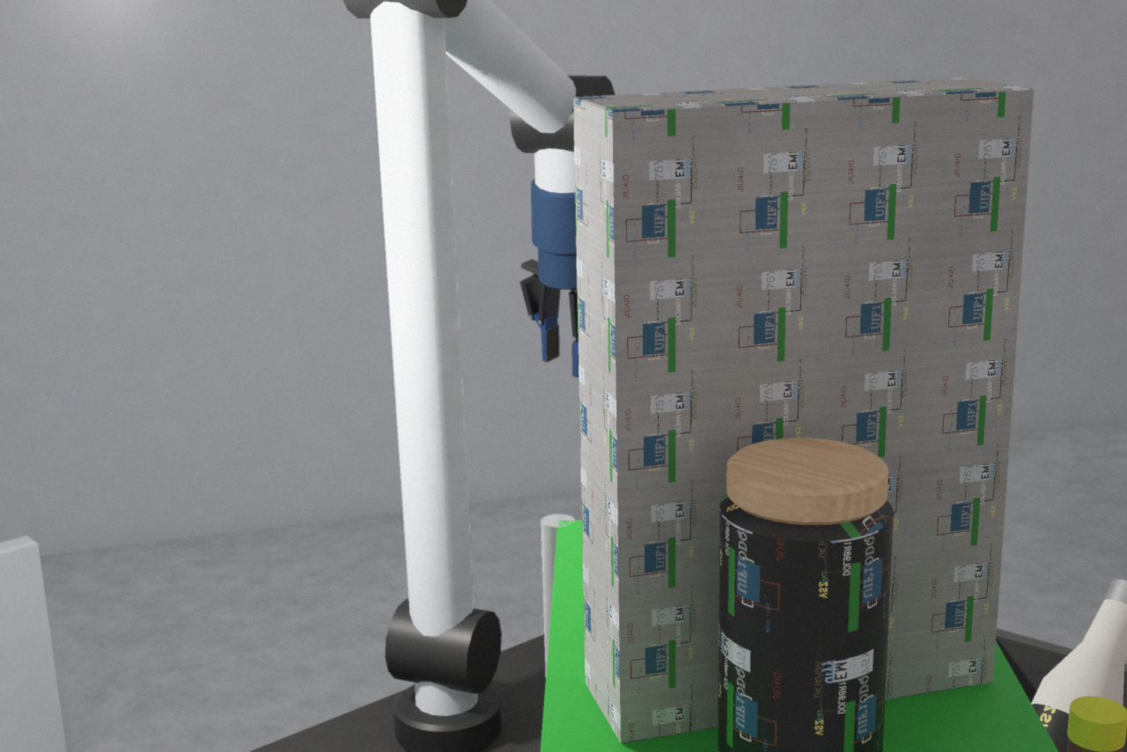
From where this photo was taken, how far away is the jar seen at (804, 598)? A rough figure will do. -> 0.6 meters.
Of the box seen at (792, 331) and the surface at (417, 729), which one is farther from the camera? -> The surface at (417, 729).
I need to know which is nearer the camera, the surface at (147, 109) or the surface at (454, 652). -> The surface at (454, 652).
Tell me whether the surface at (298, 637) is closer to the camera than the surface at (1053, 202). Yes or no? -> Yes.
